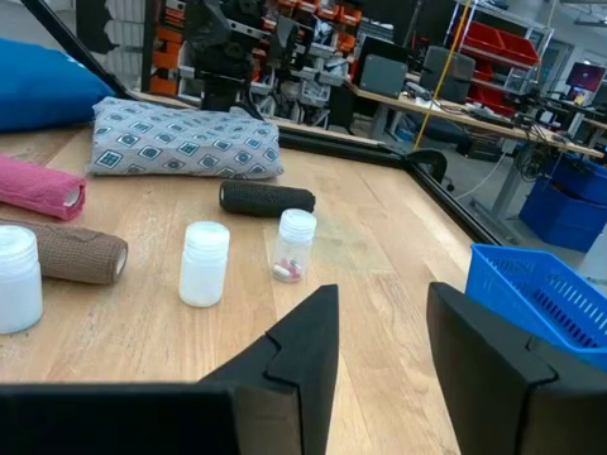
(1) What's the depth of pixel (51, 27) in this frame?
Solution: 62.5cm
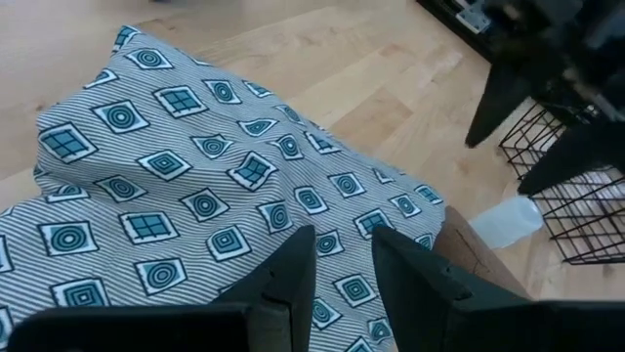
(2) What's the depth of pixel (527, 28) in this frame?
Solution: 19.9cm
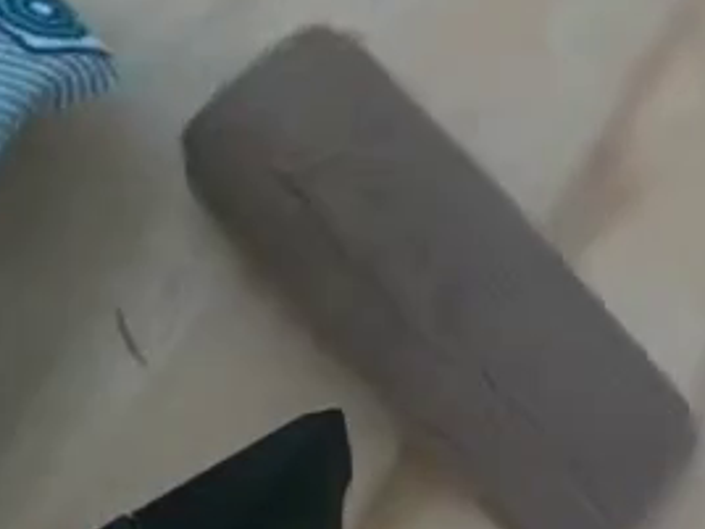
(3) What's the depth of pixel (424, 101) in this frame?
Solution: 17.7cm
